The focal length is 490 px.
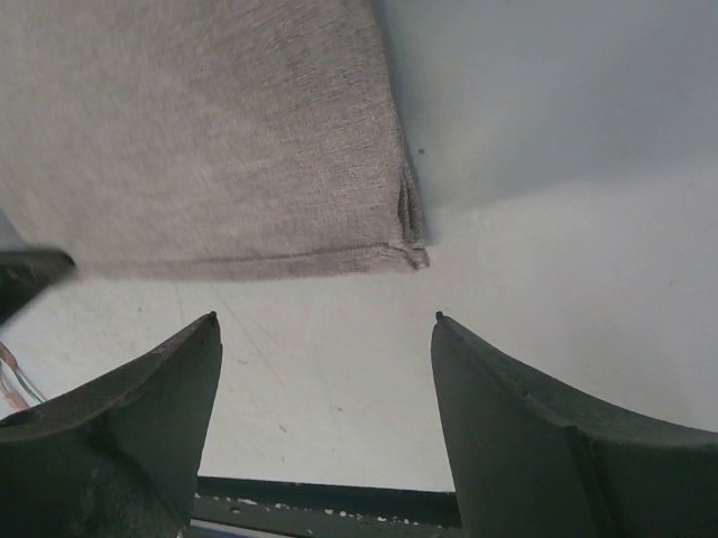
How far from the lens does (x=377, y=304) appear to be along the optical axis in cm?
21.5

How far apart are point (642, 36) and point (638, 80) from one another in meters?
0.011

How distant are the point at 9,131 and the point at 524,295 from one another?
0.266 metres

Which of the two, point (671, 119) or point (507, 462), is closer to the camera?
point (507, 462)

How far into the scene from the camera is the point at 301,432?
1.001 ft

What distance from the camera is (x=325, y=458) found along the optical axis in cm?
31.1

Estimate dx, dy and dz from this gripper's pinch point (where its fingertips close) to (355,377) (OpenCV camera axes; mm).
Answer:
(8, 39, 102)

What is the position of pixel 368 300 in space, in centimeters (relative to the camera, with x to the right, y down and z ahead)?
(0.4, 1.4, 21.6)

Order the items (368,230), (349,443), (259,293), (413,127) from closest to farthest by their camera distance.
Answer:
(413,127) → (368,230) → (259,293) → (349,443)

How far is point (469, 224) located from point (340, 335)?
0.303 feet

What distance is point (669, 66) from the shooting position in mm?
127

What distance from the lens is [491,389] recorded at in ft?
0.315

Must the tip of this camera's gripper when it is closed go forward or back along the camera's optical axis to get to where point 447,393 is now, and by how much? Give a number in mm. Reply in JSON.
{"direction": "back", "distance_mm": 19}

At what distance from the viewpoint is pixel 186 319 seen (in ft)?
0.927

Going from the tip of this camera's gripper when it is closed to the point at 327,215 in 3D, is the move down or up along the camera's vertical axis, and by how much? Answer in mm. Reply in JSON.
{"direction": "up", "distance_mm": 39}

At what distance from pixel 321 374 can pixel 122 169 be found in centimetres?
14.5

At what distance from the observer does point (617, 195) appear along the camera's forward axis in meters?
0.150

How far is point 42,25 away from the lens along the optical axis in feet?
0.636

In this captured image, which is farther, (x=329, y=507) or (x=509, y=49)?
(x=329, y=507)

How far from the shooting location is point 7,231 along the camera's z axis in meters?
0.305

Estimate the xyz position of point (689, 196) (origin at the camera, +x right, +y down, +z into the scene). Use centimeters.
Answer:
(9.4, -2.1, 14.3)

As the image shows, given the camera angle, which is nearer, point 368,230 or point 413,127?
point 413,127

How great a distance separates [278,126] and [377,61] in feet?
0.154

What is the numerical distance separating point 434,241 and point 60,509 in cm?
14.8

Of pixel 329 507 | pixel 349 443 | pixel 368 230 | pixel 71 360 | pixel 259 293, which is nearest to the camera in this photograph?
pixel 368 230

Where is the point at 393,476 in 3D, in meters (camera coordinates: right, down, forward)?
(0.020, 0.125, 0.292)

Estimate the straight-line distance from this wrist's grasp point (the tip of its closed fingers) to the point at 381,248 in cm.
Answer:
5.5
